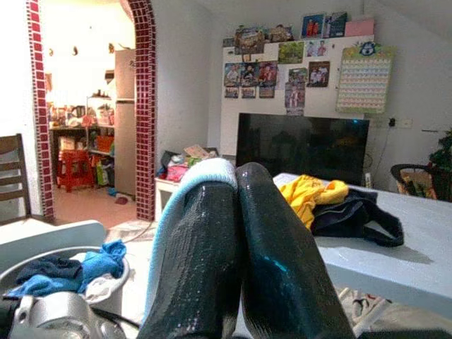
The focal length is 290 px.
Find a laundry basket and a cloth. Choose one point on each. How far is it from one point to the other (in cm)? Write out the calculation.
Laundry basket: at (111, 304), depth: about 78.8 cm
Cloth: at (52, 266), depth: about 74.9 cm
Difference in the image plane: about 18.3 cm
Depth difference = 78.8 - 74.9 = 3.9 cm
Distance = sqrt(difference in the image plane^2 + depth difference^2) = sqrt(18.3^2 + 3.9^2) = 18.7 cm
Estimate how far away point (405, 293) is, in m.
0.556
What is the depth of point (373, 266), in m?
0.610
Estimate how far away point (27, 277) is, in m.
0.739
